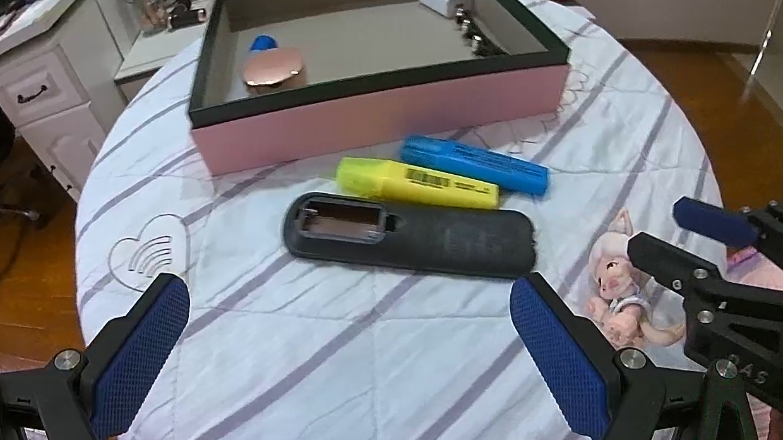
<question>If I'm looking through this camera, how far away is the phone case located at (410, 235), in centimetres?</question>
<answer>21.4</answer>
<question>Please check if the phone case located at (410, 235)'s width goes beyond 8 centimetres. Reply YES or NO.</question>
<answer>NO</answer>
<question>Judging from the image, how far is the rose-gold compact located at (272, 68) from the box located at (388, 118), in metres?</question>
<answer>0.088</answer>
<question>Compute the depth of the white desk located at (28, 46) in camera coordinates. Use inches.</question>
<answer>25.8</answer>
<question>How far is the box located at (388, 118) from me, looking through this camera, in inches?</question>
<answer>10.4</answer>
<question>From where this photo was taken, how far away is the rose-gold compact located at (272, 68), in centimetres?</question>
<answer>26.2</answer>
